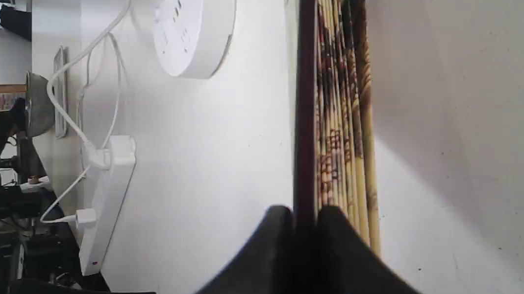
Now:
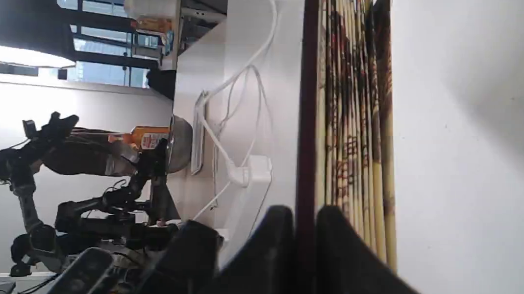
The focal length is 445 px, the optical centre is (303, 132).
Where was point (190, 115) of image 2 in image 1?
[50, 70]
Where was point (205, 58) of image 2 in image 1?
[61, 9]
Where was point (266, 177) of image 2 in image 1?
[130, 159]
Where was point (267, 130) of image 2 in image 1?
[129, 108]
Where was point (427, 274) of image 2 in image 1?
hidden
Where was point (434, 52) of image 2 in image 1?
[269, 68]
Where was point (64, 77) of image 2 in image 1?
out of view
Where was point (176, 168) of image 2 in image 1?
[38, 131]
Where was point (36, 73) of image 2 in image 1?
out of view
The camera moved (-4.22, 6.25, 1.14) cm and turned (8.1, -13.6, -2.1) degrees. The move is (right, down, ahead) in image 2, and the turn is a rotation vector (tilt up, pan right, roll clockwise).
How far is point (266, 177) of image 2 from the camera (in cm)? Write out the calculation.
In image 1: (130, 159)
Lens distortion: small
Corrected for the turn = (130, 159) rotated by (-8.1, 13.6, 2.1) degrees = (240, 216)
Shift in y = 216 − 177 = 39 px
Pixels from centre = 216 − 132 = 84 px
Depth = (focal length × move down − pixels from centre × move ahead) ÷ shift = (445 × 6.25 − 84 × 1.14) ÷ 39 = (2781.25 − 95.76) ÷ 39 = 2685.49 ÷ 39 = 68.9 cm
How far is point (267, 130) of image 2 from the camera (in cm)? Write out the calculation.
In image 1: (129, 108)
Lens distortion: small
Corrected for the turn = (129, 108) rotated by (-8.1, 13.6, 2.1) degrees = (242, 167)
Shift in y = 167 − 130 = 37 px
Pixels from centre = 167 − 132 = 35 px
Depth = (focal length × move down − pixels from centre × move ahead) ÷ shift = (445 × 6.25 − 35 × 1.14) ÷ 37 = (2781.25 − 39.9) ÷ 37 = 2741.35 ÷ 37 = 74.1 cm
